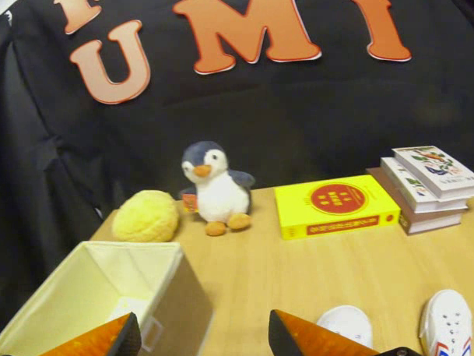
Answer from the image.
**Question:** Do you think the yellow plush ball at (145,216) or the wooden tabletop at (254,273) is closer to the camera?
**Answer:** The wooden tabletop sits closer.

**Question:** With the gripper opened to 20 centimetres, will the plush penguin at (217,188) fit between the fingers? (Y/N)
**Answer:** Y

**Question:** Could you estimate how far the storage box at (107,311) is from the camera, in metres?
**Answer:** Around 0.41 metres.

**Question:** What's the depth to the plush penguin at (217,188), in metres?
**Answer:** About 0.55 metres.

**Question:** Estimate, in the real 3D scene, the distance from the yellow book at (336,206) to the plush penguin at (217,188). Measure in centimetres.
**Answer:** approx 26 centimetres

